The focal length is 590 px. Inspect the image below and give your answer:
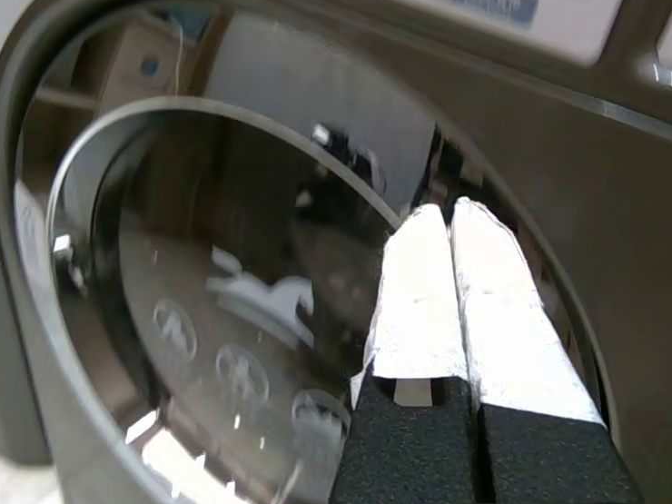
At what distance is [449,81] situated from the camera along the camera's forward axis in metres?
0.27

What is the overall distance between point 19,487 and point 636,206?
106.7cm

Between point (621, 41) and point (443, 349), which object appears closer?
point (443, 349)

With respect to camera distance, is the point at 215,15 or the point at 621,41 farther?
the point at 215,15

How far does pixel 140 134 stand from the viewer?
1.437 feet

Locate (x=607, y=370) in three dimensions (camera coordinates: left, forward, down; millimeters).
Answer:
(-147, 304, 65)

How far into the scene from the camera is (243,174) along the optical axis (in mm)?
400

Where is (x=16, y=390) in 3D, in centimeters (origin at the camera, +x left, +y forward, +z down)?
(45.8, 90.1, 19.9)

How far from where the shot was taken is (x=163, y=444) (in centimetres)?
63.8

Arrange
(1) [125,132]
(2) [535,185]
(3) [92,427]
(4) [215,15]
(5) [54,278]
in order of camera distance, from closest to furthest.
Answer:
(2) [535,185]
(4) [215,15]
(1) [125,132]
(5) [54,278]
(3) [92,427]

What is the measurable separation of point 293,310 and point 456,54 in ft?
0.78

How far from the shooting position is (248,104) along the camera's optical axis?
360 millimetres

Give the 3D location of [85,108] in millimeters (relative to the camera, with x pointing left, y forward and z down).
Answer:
(181, 449, -105)

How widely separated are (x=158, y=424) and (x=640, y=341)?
1.665 feet

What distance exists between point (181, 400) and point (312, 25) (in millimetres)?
420

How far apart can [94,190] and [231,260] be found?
142 millimetres

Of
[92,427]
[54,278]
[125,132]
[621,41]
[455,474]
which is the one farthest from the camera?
[92,427]

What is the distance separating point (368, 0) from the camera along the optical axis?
0.27 metres

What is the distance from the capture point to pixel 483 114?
0.27 meters

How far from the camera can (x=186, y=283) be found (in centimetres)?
50.0

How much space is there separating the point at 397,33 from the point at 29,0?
281 millimetres

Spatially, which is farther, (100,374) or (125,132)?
(100,374)

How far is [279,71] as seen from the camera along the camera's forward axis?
0.33 m
